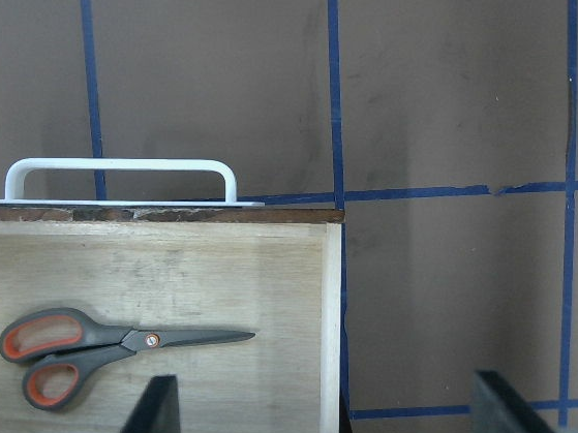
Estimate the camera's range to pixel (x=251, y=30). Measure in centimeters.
47.2
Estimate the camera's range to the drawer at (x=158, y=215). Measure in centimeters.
31.7
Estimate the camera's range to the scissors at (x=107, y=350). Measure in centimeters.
38.0
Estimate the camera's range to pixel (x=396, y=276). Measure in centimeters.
50.8
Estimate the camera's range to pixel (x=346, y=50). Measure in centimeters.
47.5
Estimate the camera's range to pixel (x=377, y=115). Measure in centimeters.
48.4
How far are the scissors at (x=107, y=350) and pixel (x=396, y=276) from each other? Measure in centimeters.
29.1
